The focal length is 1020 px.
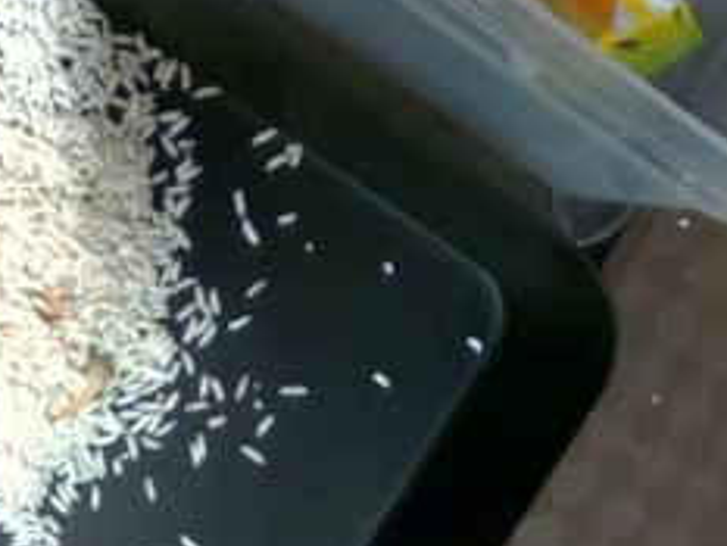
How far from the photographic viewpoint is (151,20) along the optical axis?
0.238 meters

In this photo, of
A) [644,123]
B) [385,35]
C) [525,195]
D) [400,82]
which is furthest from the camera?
[525,195]

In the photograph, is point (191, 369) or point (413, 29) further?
point (191, 369)

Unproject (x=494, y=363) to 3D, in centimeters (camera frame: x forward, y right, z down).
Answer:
(27.1, 3.4, 2.4)

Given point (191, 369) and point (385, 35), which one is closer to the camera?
point (385, 35)

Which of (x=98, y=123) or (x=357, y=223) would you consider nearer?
(x=98, y=123)

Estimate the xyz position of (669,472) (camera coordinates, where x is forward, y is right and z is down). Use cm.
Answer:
(29.1, 8.4, 5.6)

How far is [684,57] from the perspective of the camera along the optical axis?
266mm

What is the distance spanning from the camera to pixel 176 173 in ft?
0.805

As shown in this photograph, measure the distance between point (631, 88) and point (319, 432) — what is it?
0.129 metres

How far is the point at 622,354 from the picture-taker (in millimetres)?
284

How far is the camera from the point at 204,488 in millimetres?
254

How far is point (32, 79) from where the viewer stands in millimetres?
234

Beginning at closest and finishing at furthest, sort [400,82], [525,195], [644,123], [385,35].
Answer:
[644,123], [385,35], [400,82], [525,195]

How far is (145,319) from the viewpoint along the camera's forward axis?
0.806 ft

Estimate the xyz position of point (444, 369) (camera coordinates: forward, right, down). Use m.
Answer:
(0.270, 0.020, 0.026)

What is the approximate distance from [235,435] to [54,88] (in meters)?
0.096

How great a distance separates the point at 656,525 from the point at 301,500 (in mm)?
103

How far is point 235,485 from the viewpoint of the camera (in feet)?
0.839

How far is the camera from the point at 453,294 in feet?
0.882

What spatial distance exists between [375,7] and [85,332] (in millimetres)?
108

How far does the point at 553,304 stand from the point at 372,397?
0.051m
